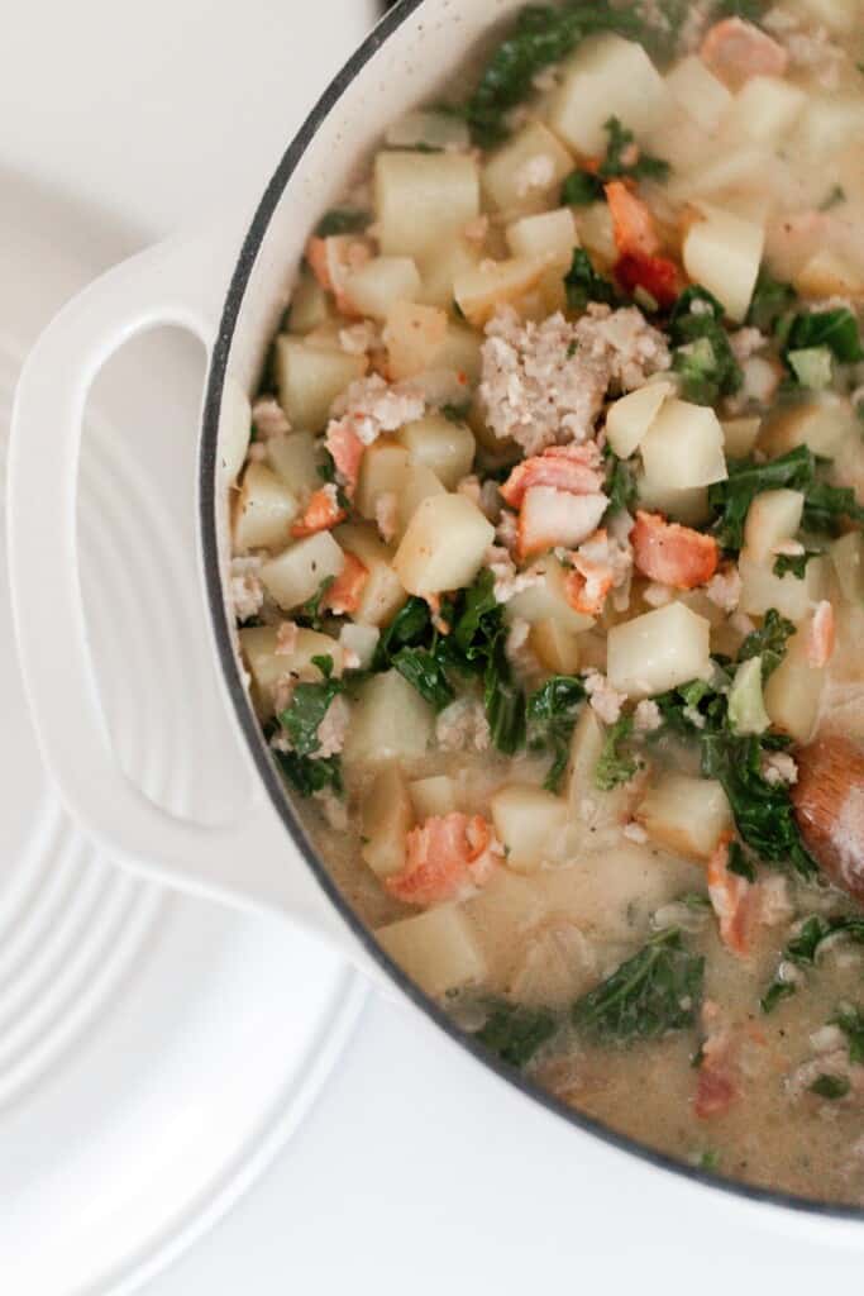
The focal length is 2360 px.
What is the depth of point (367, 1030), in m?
0.520
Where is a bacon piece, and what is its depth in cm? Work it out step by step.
Position in the image: (444, 859)
Edges: (395, 896), (490, 825)
Apparent size = √((490 − 395)² + (896 − 825)²) = 119 px
Physical size ≈ 2.4 cm
Depth = focal length × physical size / apparent size = 2360 × 2.4 / 119 = 47.6 cm
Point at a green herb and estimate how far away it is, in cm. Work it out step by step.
Position in the image: (645, 994)
Edges: (585, 1032), (701, 958)
Apparent size = √((701 − 585)² + (1032 − 958)²) = 138 px
Physical size ≈ 2.8 cm
Depth = focal length × physical size / apparent size = 2360 × 2.8 / 138 = 47.9 cm
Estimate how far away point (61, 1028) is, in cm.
51.0
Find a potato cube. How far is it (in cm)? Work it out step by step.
Position in the image: (606, 94)
Edges: (557, 133), (649, 58)
Apparent size = √((649 − 557)² + (133 − 58)²) = 119 px
Physical size ≈ 2.5 cm
Depth = focal length × physical size / apparent size = 2360 × 2.5 / 119 = 49.6 cm
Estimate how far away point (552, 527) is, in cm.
47.9
